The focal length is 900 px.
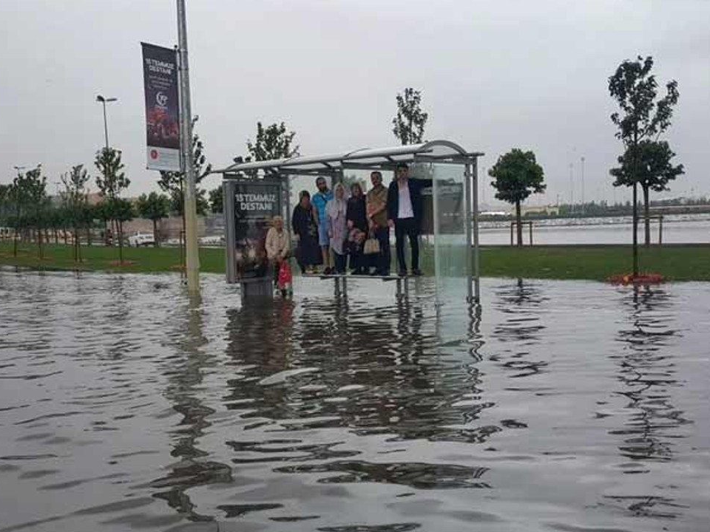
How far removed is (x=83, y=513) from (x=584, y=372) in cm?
547

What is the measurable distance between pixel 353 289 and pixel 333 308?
4.95 metres

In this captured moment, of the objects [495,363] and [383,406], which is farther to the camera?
[495,363]

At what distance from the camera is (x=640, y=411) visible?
713 cm

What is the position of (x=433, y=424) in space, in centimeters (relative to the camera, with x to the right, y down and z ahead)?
(60, 121, 691)

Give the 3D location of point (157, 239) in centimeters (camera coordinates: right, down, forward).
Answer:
(-1456, -199, 6680)

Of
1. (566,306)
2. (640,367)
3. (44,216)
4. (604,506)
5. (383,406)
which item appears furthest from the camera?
(44,216)

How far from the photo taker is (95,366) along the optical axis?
10.4m

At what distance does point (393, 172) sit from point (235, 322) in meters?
4.68

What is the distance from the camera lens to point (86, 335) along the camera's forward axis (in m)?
13.4

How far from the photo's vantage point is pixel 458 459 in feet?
19.4

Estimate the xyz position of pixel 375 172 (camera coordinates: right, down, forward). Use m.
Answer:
(0.39, -1.78, 17.20)

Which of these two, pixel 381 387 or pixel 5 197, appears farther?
pixel 5 197

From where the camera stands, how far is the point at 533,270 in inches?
1013

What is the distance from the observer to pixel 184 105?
2148cm

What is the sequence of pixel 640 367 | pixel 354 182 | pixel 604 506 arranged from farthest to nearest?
1. pixel 354 182
2. pixel 640 367
3. pixel 604 506

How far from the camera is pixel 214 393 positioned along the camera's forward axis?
8.44m

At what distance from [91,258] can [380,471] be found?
43194mm

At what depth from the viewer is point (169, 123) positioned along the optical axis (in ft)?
67.9

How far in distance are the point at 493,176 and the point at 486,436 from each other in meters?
39.8

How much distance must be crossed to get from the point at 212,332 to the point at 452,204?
510cm

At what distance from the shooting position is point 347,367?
31.8 feet

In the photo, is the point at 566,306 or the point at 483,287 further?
the point at 483,287
